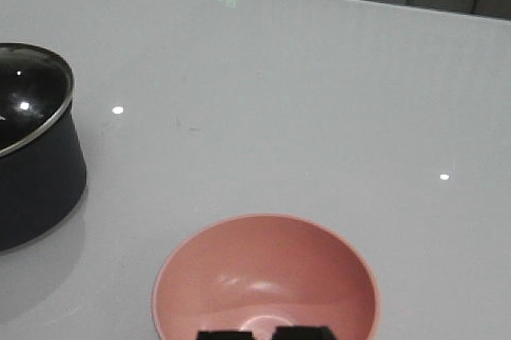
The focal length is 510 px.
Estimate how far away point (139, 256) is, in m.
0.42
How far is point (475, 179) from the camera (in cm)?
48.4
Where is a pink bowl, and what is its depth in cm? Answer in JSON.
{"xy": [256, 273], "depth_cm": 39.6}
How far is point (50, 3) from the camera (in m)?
0.78
